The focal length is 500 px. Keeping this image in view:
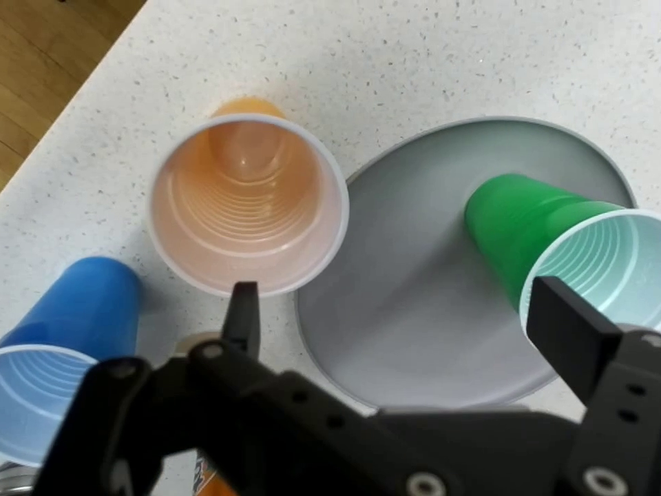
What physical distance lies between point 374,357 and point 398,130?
0.627 ft

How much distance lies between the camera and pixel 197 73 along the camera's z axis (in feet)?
1.003

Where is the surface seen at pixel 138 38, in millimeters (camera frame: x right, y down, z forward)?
(-115, -125, 292)

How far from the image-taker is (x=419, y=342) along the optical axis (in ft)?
1.395

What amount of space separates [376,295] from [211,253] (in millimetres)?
170

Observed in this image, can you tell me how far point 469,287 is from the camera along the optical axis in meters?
0.406

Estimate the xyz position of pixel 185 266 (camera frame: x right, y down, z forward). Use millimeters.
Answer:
(-70, 9, 240)

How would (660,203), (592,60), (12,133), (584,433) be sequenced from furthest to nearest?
1. (12,133)
2. (660,203)
3. (592,60)
4. (584,433)

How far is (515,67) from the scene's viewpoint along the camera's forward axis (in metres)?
0.333

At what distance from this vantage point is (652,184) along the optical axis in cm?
38.8

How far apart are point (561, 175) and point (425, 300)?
0.134 meters

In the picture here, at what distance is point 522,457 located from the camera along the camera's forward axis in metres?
0.084

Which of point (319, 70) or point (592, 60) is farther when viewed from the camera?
point (592, 60)

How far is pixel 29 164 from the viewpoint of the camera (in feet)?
1.040

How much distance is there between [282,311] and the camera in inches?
15.66

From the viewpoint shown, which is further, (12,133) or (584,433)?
(12,133)

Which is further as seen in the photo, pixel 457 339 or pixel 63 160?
pixel 457 339

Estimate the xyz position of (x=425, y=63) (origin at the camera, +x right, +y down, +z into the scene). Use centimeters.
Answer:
(6.0, -11.7, 32.3)

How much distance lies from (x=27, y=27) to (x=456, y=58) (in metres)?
1.059

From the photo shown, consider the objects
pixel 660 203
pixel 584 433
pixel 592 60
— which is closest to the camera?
pixel 584 433

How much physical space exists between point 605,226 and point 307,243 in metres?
0.185

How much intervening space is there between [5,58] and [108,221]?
0.971m

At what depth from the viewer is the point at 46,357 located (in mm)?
323
